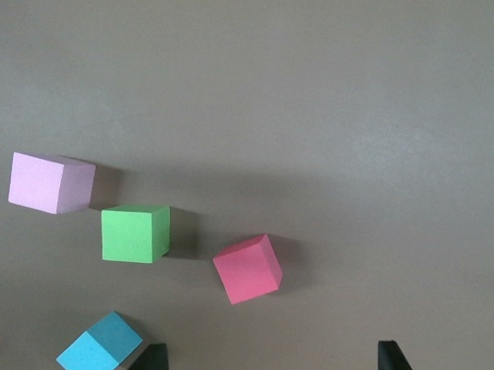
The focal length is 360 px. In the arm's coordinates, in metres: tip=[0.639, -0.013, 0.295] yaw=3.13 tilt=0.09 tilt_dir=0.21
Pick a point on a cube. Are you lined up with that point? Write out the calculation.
Cube: pixel (109, 341)
Spot straight below the gripper: (307, 231)
Gap right in the image ≈ -0.251 m
Gap up in the image ≈ -0.134 m
Image right, in the arm's axes = (cos(yaw), sin(yaw)) = (cos(3.13), sin(3.13)) = (-1.000, 0.012)
Image up, in the arm's axes = (-sin(yaw), cos(yaw)) = (-0.012, -1.000)
Move = gap right × image right + gap up × image up = -0.251 × (-1.000, 0.012) + (-0.134) × (-0.012, -1.000) = (0.253, 0.131) m
New position = tip + move = (0.639, -0.013) + (0.253, 0.131) = (0.892, 0.118) m
Length of the move = √(0.253² + 0.131²) = 0.285 m
Lined up (within 0.02 m)? 0.285 ≥ 0.02, so no
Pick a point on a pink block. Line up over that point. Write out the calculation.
Pink block: pixel (247, 266)
Spot straight below the gripper: (307, 231)
Gap right in the image ≈ -0.066 m
Gap up in the image ≈ -0.030 m
Image right, in the arm's axes = (cos(yaw), sin(yaw)) = (cos(3.13), sin(3.13)) = (-1.000, 0.012)
Image up, in the arm's axes = (-sin(yaw), cos(yaw)) = (-0.012, -1.000)
Move = gap right × image right + gap up × image up = -0.066 × (-1.000, 0.012) + (-0.030) × (-0.012, -1.000) = (0.066, 0.029) m
New position = tip + move = (0.639, -0.013) + (0.066, 0.029) = (0.705, 0.016) m
Length of the move = √(0.066² + 0.029²) = 0.072 m
Lined up before moving (within 0.02 m)? 0.072 ≥ 0.02, so no
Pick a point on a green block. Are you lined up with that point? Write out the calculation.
Green block: pixel (136, 231)
Spot straight below the gripper: (307, 231)
Gap right in the image ≈ -0.195 m
Gap up in the image ≈ 0.012 m
Image right, in the arm's axes = (cos(yaw), sin(yaw)) = (cos(3.13), sin(3.13)) = (-1.000, 0.012)
Image up, in the arm's axes = (-sin(yaw), cos(yaw)) = (-0.012, -1.000)
Move = gap right × image right + gap up × image up = -0.195 × (-1.000, 0.012) + 0.012 × (-0.012, -1.000) = (0.195, -0.014) m
New position = tip + move = (0.639, -0.013) + (0.195, -0.014) = (0.834, -0.027) m
Length of the move = √(0.195² + (-0.014)²) = 0.196 m
Lined up (within 0.02 m)? 0.196 ≥ 0.02, so no
